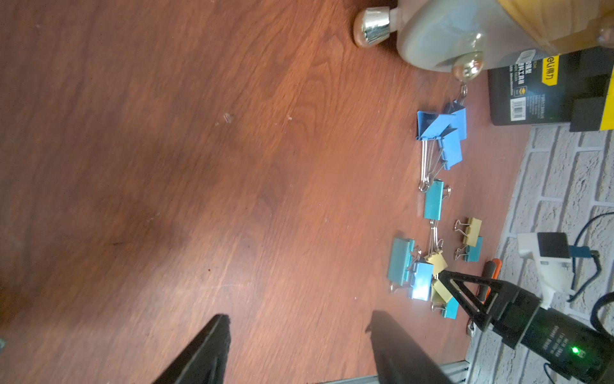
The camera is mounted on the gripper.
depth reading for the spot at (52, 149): 8.9 cm.
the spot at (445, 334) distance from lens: 43.5 cm.
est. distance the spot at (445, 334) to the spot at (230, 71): 56.3 cm.
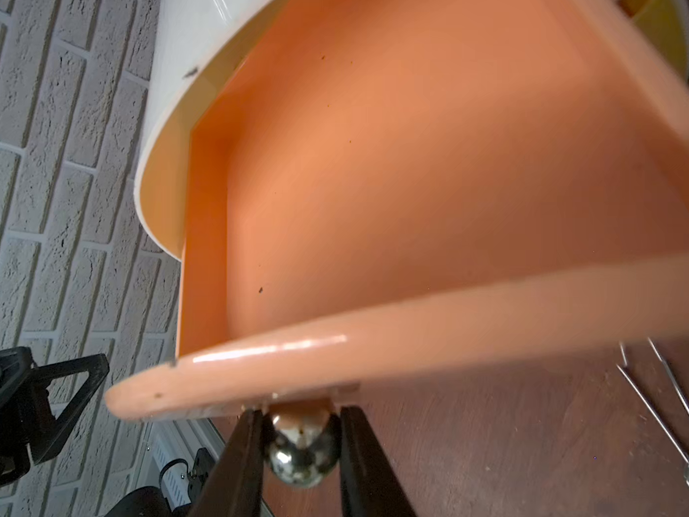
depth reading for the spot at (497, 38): 9.1 cm.
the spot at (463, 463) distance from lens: 26.9 cm.
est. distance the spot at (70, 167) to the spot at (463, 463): 60.4 cm.
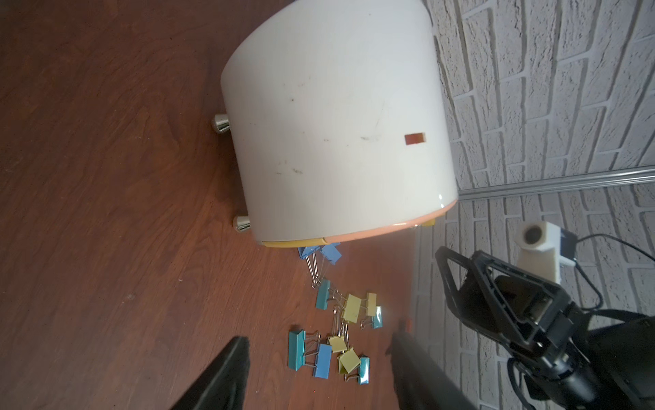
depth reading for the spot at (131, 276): 22.6 cm.
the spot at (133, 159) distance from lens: 23.4 cm.
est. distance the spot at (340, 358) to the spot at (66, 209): 46.6 cm.
